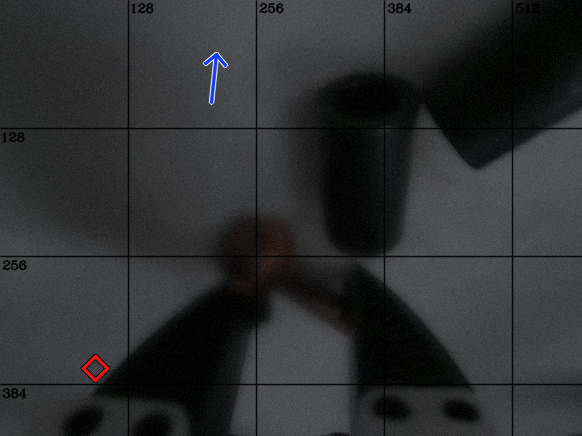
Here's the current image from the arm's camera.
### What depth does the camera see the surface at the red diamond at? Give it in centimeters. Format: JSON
{"answer_cm": 17.2}

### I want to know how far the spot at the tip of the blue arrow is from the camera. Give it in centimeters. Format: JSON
{"answer_cm": 7.2}

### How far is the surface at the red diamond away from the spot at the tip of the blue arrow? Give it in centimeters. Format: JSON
{"answer_cm": 15.2}

